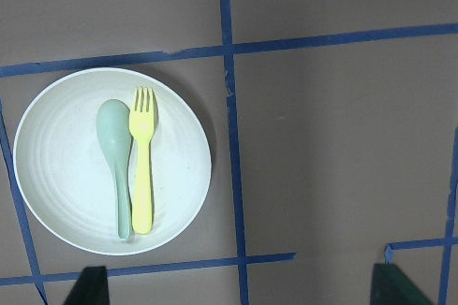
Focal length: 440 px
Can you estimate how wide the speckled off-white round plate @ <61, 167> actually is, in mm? 197 millimeters
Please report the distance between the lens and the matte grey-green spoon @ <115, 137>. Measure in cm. 43.9 centimeters
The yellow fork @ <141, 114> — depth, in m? 0.431 meters
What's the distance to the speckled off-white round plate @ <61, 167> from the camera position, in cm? 46.3 centimeters
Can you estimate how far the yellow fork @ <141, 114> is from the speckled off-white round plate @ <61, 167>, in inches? 4.3 inches
